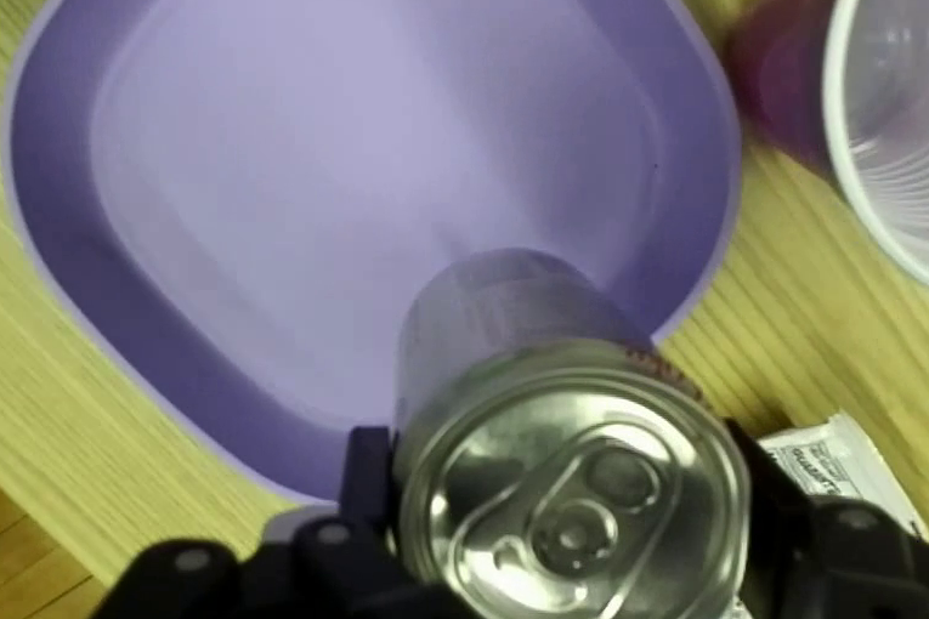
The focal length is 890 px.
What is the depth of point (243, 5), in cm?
26.0
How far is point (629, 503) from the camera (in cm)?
14.0
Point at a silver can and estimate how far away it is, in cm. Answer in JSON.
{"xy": [570, 467], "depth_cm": 13.9}
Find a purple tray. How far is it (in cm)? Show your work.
Position in the image: (310, 121)
Edges: (18, 225), (731, 225)
Apparent size = 731 - 18 = 713 px
Real size ≈ 20.1 cm
Distance = focal length * real size / apparent size = 890 * 20.1 / 713 = 25.1 cm
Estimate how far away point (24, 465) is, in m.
0.318
